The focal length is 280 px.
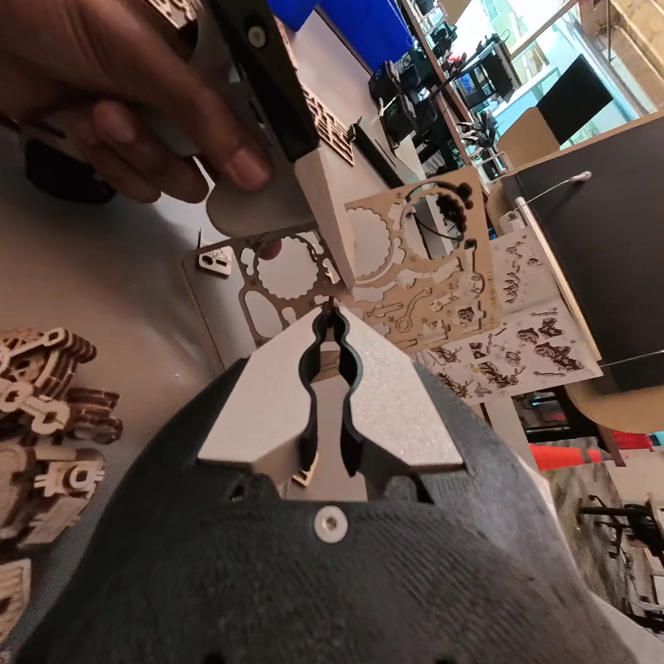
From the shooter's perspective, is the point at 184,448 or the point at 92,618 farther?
the point at 184,448

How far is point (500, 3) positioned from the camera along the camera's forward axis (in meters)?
4.455

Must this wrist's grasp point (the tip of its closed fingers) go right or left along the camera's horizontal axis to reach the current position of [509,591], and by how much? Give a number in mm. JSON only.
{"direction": "right", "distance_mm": 27}

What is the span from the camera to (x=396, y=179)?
488 millimetres

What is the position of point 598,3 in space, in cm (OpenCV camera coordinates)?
(429.5, -528.7, 449.0)

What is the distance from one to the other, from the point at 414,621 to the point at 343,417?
0.041m

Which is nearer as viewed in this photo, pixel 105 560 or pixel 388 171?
pixel 105 560

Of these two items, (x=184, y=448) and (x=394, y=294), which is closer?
(x=184, y=448)

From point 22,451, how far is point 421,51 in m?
2.952

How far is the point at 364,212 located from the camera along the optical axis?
38.1cm

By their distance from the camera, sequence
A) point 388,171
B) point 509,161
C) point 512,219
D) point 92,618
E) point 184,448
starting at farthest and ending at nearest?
point 509,161, point 388,171, point 512,219, point 184,448, point 92,618

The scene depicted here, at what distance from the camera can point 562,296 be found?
0.316 m

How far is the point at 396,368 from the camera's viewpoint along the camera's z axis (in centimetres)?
9.2

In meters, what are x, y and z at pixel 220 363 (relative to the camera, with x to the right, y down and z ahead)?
(-0.068, 0.020, 0.171)

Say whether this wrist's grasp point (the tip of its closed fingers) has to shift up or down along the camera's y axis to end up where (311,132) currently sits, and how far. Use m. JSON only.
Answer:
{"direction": "up", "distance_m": 0.064}

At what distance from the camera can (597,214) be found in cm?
32.1

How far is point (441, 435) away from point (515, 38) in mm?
7402

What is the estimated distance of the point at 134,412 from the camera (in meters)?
0.134

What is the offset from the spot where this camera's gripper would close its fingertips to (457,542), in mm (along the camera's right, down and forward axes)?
(21, 51, -105)

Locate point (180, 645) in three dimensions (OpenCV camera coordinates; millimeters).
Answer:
(-20, 42, 38)

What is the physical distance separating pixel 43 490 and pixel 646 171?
0.549m

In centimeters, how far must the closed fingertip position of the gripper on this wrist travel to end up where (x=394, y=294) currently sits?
3.5

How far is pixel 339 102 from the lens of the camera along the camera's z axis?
0.476 meters

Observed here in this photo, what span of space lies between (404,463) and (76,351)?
0.120 m

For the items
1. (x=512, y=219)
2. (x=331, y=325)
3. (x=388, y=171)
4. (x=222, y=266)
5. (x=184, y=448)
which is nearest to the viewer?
(x=184, y=448)

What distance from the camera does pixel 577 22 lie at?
15.289 feet

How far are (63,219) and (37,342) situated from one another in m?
0.082
